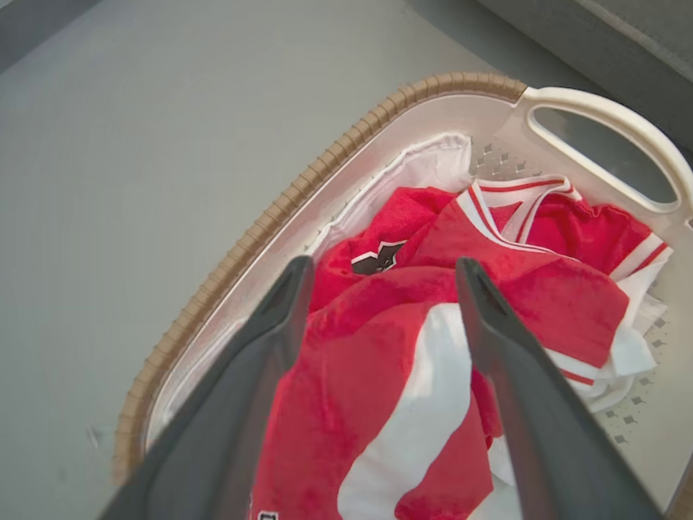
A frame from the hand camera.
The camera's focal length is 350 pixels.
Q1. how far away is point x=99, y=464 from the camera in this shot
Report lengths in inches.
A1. 11.9 in

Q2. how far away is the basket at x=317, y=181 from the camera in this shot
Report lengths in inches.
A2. 8.1 in

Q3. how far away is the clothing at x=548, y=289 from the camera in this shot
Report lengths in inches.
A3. 7.6 in

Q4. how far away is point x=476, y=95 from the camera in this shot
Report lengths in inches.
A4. 8.5 in

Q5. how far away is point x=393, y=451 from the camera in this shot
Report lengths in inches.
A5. 6.2 in

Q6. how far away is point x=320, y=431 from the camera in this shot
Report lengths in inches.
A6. 6.6 in

